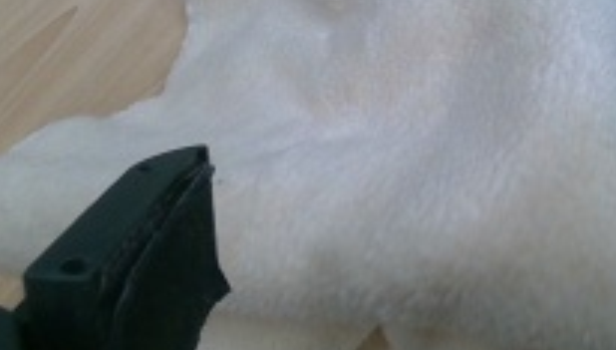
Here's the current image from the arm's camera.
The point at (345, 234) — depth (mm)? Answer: It's 167 mm away.
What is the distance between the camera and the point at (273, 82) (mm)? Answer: It's 228 mm away.
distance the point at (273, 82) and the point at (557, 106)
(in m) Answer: I'd say 0.108 m.
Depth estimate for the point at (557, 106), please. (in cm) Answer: The point at (557, 106) sits about 14.8 cm away.
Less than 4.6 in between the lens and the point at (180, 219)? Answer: Yes
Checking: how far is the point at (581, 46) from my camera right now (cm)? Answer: Its depth is about 15.4 cm.
